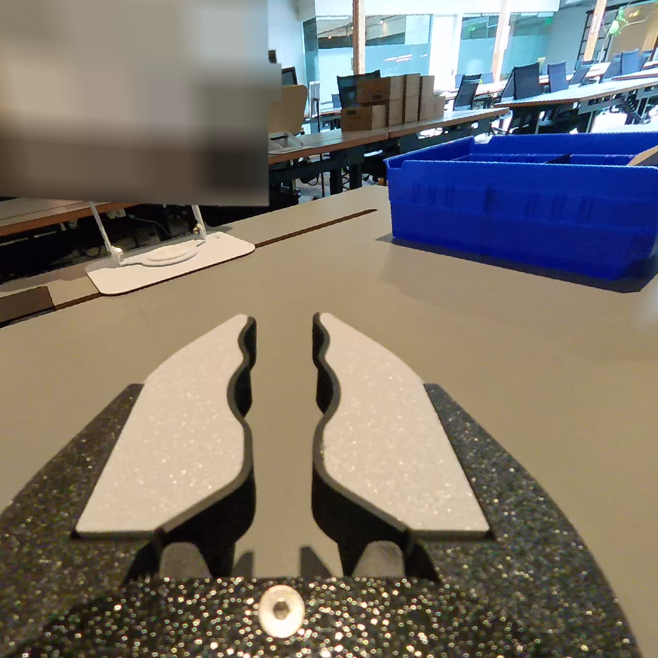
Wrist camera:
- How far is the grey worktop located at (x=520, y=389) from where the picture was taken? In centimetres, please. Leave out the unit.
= 27.4
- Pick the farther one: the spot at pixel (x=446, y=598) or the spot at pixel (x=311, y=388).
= spot at pixel (x=311, y=388)
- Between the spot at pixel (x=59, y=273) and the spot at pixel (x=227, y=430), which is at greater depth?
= spot at pixel (x=59, y=273)
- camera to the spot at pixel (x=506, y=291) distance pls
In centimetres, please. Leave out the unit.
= 40.5
